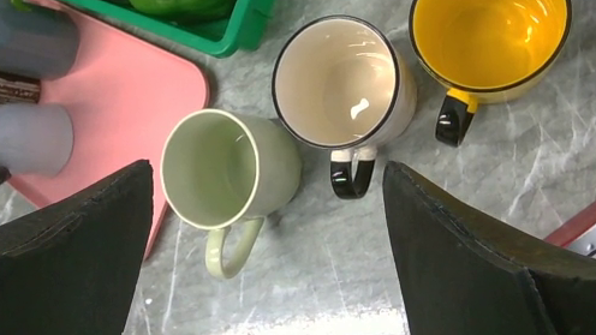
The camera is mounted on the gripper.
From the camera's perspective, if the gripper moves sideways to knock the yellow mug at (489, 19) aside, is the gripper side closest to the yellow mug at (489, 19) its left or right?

Right

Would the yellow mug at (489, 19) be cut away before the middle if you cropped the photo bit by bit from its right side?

Yes

